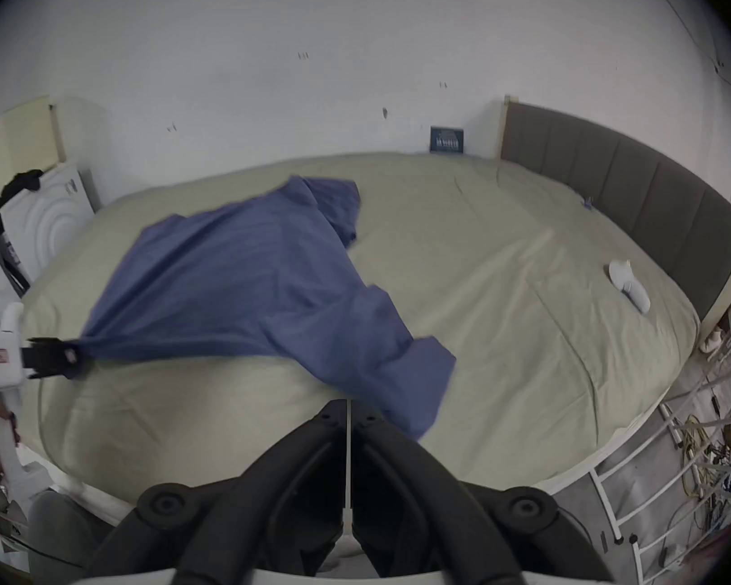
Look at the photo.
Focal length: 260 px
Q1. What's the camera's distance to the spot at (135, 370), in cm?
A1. About 23.0 cm from the camera.

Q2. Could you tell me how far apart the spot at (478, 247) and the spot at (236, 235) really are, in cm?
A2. It comes to 45.4 cm.

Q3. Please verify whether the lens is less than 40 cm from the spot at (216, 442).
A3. Yep

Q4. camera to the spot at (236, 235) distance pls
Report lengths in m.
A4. Approximately 0.448 m.

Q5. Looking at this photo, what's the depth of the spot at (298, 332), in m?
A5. Roughly 0.255 m.

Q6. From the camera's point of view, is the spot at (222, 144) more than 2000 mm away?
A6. Nope

